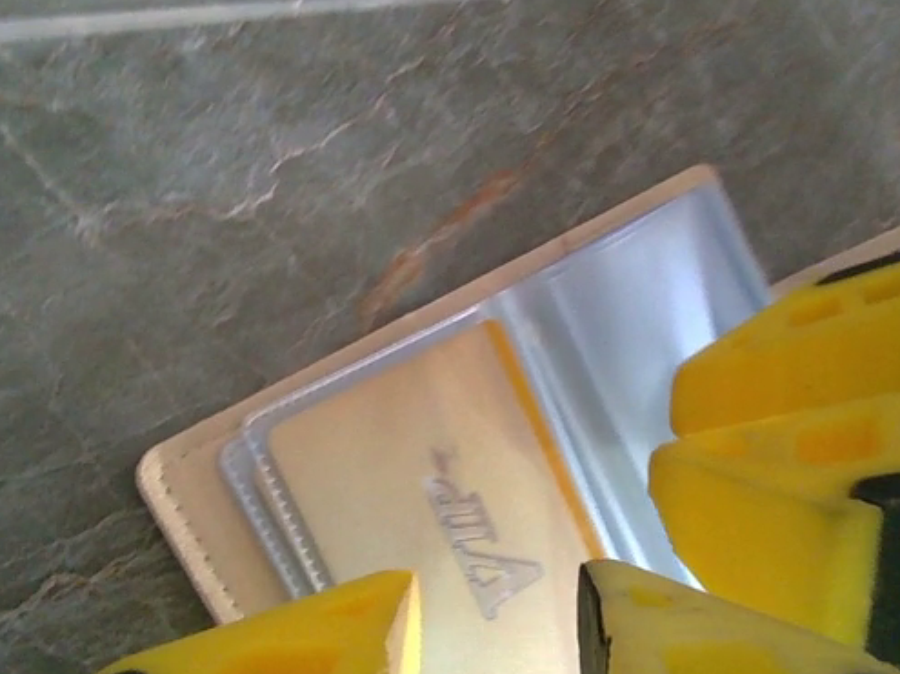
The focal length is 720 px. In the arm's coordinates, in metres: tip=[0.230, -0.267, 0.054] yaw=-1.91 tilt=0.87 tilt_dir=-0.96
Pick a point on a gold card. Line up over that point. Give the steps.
Gold card: pixel (428, 469)
Where the gripper would land: (359, 572)
Offset right in the image ≈ 0.012 m
Offset up in the image ≈ 0.018 m
Image right, in the arm's axes = (cos(yaw), sin(yaw)) = (cos(-1.91), sin(-1.91)) = (-0.333, -0.943)
Image up, in the arm's axes = (-sin(yaw), cos(yaw)) = (0.943, -0.333)
Move = offset right × image right + offset up × image up = 0.012 × (-0.333, -0.943) + 0.018 × (0.943, -0.333) = (0.013, -0.017) m
New position = tip + move = (0.230, -0.267) + (0.013, -0.017) = (0.243, -0.284) m
Length of the move = √(0.013² + (-0.017)²) = 0.021 m
Lined up before the move (within 0.02 m)? 0.021 ≥ 0.02, so no
